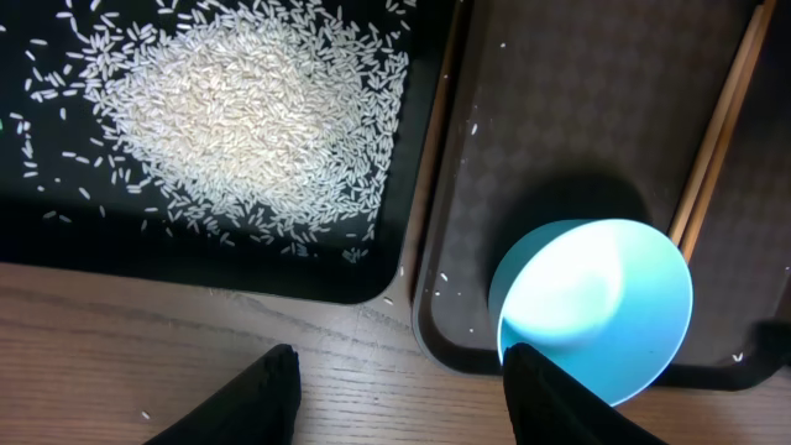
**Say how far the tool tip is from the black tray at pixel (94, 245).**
about 19.9 cm

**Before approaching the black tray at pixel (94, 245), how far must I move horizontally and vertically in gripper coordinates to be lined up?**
16.1 cm left, 3.1 cm down

